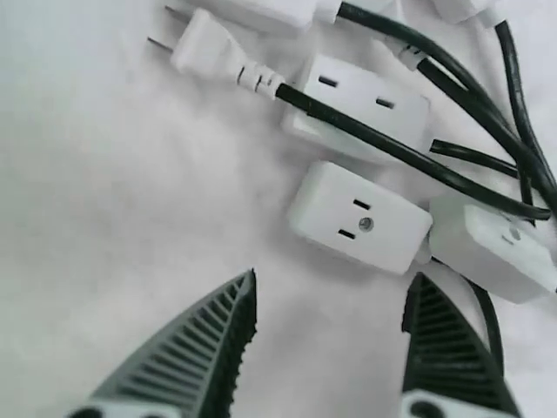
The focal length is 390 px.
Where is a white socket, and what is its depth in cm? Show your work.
Location: (357, 219)
Edge pixels: (299, 190), (418, 249)
Apparent size = sqrt((418 - 299)^2 + (249 - 190)^2) = 133 px
Actual size: about 5.2 cm
Distance from the camera = focal length * actual size / apparent size = 390 * 5.2 / 133 = 15.2 cm
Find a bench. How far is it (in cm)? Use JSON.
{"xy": [105, 219], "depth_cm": 15.7}
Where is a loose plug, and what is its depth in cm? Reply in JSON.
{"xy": [204, 48], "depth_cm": 14.5}
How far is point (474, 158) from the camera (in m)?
0.17
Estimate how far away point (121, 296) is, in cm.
16.0
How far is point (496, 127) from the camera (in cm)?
15.7
